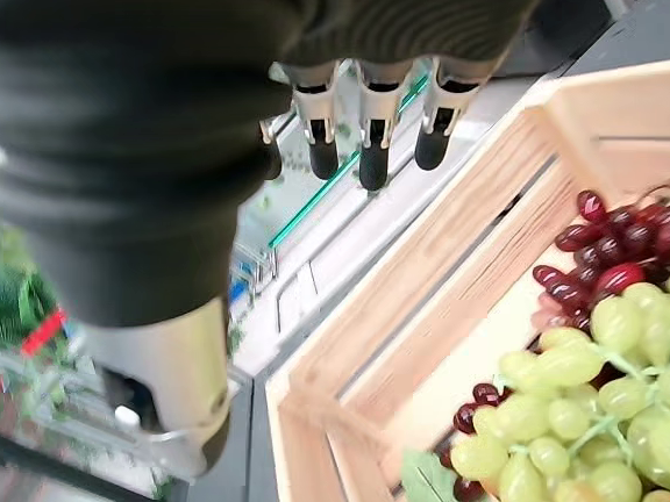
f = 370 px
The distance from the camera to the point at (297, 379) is 31 centimetres.
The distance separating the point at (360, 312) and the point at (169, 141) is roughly 29 centimetres.
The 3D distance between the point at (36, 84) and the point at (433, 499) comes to 33 centimetres.
